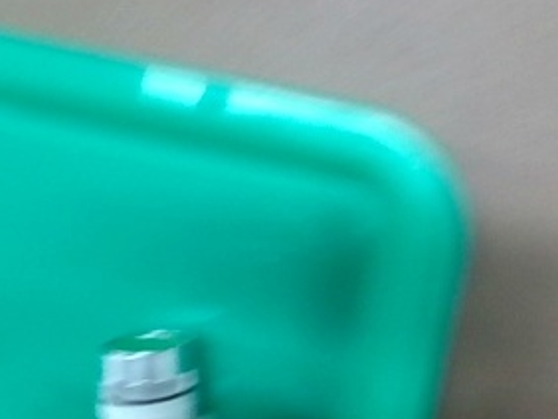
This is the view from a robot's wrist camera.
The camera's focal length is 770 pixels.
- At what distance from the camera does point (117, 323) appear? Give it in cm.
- Approx. 26.0cm.
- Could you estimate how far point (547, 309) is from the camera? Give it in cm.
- Approx. 23.9cm.
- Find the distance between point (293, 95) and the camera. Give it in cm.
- Approx. 24.0cm.
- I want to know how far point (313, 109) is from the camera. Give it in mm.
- Approx. 236mm.
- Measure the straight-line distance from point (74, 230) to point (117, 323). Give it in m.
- Approx. 0.034m.
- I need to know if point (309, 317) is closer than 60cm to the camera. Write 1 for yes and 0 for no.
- 1
